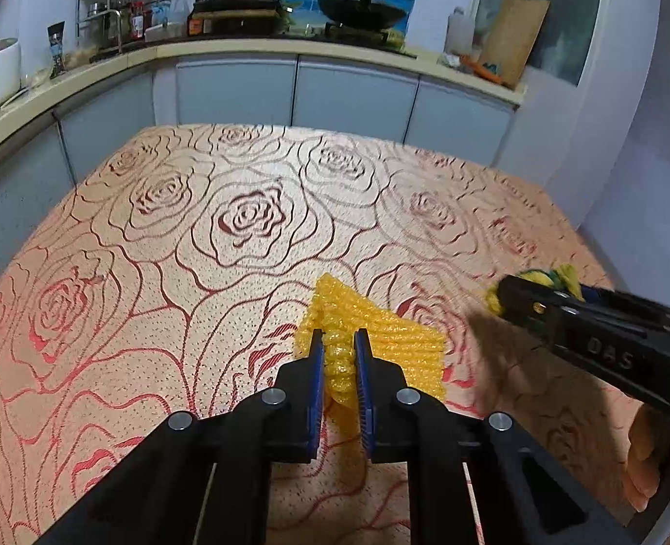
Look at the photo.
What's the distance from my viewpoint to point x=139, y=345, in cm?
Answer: Roughly 14.5 centimetres.
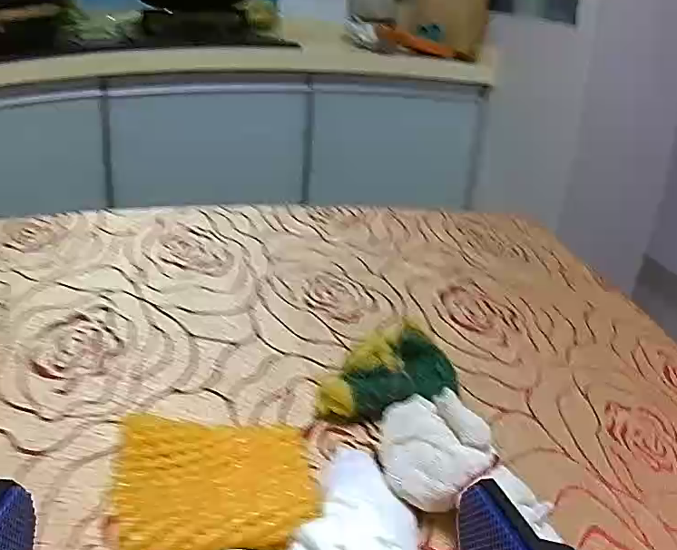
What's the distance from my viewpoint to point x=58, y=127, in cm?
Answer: Roughly 84.5 centimetres.
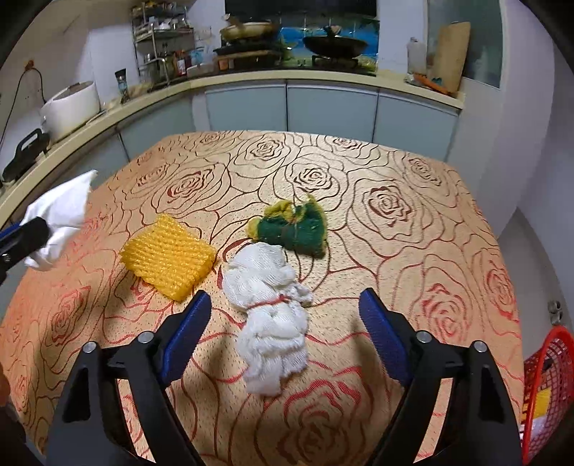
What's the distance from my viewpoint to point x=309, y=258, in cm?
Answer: Roughly 18.7 centimetres.
